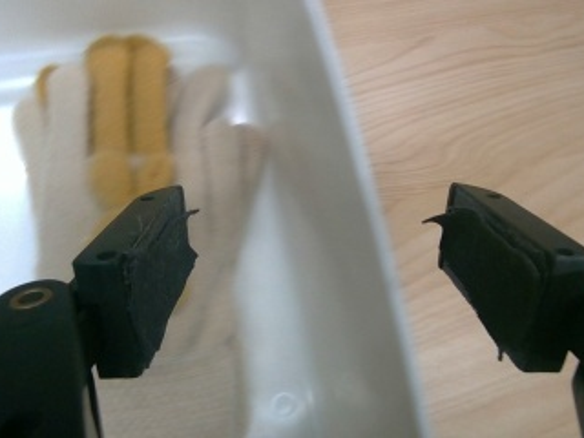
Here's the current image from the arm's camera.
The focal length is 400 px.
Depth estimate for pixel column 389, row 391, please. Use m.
0.209m
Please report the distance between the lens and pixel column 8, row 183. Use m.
0.191m
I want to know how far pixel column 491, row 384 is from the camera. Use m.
0.222m
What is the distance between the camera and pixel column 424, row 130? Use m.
0.240m
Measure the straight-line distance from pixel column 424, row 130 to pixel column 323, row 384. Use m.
0.158m
